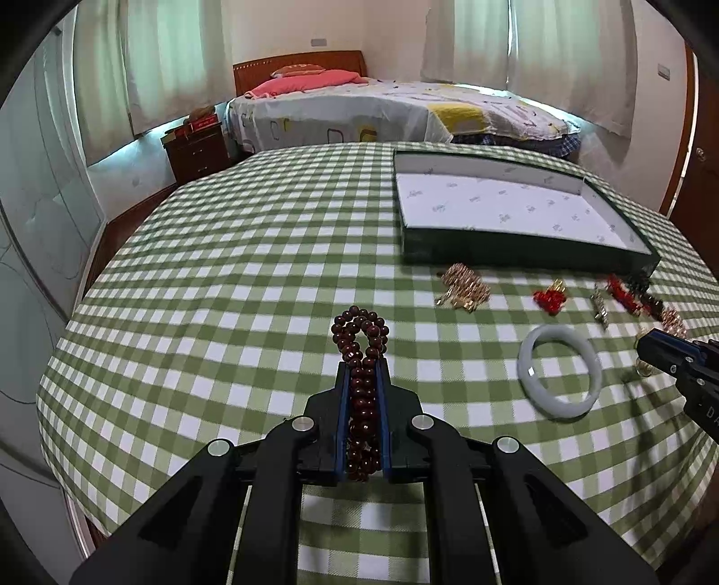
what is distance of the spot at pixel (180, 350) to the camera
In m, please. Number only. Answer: 0.175
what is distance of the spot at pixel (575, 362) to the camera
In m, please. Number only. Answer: 0.151
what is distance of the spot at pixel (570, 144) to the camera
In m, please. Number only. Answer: 1.062
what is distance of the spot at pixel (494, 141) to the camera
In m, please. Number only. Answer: 0.694
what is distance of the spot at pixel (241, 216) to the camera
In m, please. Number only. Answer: 0.307
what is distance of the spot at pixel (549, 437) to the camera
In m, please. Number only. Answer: 0.120
